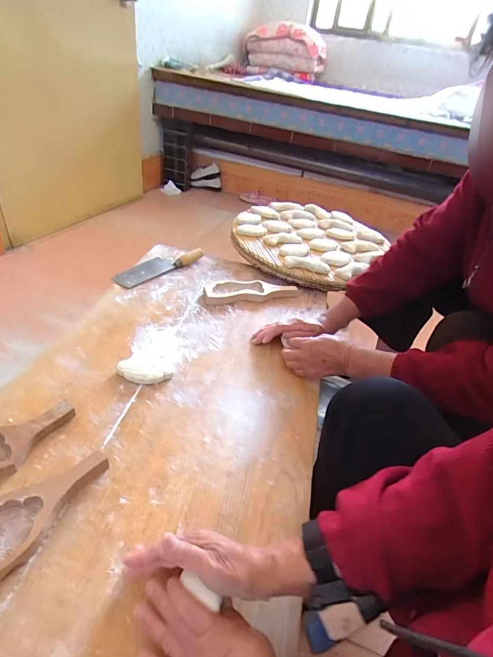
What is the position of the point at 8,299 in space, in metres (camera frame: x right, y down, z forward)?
(-0.847, -0.104, 1.284)

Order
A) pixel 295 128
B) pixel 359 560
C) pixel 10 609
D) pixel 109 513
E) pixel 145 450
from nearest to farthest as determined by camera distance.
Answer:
1. pixel 359 560
2. pixel 10 609
3. pixel 109 513
4. pixel 145 450
5. pixel 295 128

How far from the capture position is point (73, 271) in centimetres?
156.5

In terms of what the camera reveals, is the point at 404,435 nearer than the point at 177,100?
Yes

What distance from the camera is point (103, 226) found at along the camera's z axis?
6.001 feet

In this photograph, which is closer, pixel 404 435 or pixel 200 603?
pixel 200 603

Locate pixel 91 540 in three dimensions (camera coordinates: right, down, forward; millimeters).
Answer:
(-191, 261, 444)

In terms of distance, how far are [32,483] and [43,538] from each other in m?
0.075

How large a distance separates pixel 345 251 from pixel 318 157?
1.336 m

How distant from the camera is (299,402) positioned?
66.9 centimetres

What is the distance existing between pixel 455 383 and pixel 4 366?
1.113m

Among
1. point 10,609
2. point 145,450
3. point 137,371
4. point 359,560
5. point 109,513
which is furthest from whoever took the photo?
point 137,371

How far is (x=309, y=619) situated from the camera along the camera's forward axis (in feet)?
1.066

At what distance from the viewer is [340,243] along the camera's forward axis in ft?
3.891

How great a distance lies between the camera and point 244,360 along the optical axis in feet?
2.450

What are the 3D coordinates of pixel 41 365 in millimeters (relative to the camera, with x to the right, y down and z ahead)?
(-381, 69, 671)

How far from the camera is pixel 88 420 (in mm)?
582

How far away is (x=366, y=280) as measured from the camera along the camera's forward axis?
2.562ft

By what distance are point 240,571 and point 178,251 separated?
0.895 meters

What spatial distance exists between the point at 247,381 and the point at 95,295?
3.333 ft

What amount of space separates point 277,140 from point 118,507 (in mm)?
2196

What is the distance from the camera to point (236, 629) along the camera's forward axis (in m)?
0.342

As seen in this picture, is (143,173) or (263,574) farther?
(143,173)
